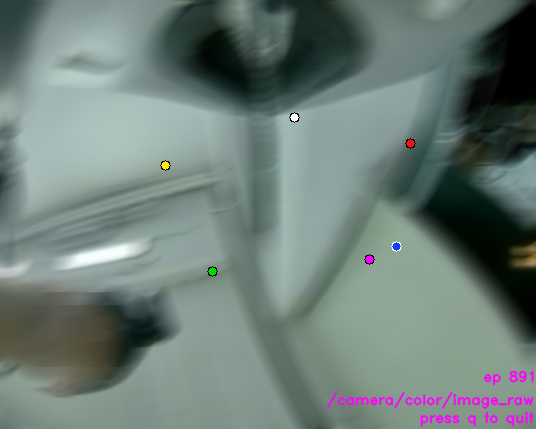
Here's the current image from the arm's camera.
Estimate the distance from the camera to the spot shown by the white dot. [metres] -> About 0.171m.
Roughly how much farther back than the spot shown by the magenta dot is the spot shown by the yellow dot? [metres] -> About 1.791m.
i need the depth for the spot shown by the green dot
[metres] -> About 1.519m.
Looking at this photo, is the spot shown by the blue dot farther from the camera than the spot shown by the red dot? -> Nope.
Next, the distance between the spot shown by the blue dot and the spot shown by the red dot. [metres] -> About 0.242m.
